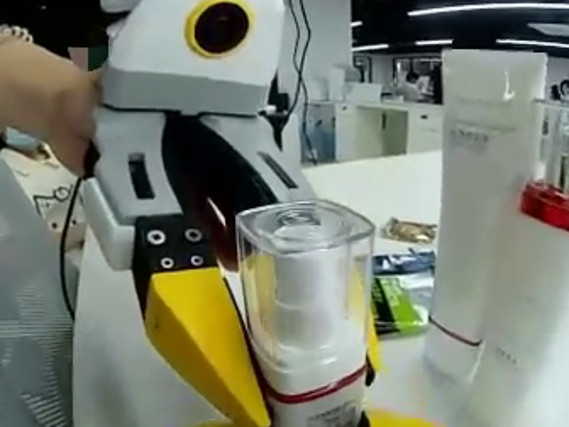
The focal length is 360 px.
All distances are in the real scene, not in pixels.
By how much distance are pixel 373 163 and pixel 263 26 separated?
2.266 feet

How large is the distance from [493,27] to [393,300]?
6.22 metres

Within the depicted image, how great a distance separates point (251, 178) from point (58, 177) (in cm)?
90.1

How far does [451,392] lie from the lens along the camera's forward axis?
0.18 metres

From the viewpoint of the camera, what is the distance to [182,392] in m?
0.20

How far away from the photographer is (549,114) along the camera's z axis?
0.372 feet

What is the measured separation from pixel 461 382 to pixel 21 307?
0.34 meters

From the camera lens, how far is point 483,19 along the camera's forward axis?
14.864 feet

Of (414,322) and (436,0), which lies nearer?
(414,322)

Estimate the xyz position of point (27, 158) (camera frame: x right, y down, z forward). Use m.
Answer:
(-0.682, -0.168, 0.769)

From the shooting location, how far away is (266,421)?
3.14 inches

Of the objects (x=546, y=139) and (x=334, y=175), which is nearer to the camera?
(x=546, y=139)

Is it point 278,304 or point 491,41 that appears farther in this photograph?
point 491,41

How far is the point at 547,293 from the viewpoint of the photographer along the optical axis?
0.11m

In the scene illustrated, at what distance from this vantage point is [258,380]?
0.278ft

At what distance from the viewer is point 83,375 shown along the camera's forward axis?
0.21 m

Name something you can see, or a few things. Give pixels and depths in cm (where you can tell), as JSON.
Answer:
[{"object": "tall white tube", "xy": [478, 180], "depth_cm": 15.6}, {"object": "red-collared pump bottle", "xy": [532, 282], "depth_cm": 11.8}, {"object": "small clear-capped bottle", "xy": [305, 349]}]

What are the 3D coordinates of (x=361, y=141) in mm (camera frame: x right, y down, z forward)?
(830, -802, 3822)
